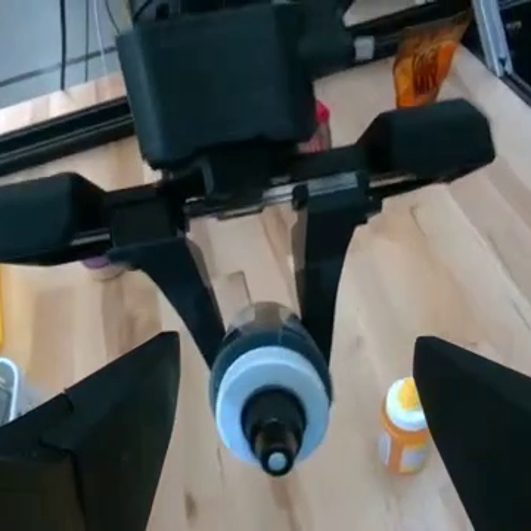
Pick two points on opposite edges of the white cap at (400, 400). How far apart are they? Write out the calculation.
Real size ≈ 2.7 cm
Edges: (395, 382), (410, 430)
Size in the image = √((410 − 395)² + (430 − 382)²) = 50 px
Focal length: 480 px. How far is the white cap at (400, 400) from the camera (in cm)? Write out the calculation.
Depth = focal length × real size / size in the image = 480 × 2.7 / 50 = 25.9 cm
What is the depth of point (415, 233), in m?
0.460
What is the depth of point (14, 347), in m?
0.466
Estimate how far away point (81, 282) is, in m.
0.502
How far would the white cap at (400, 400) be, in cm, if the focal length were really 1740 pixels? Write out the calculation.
Depth = focal length × real size / size in the image = 1740 × 2.7 / 50 = 94.0 cm
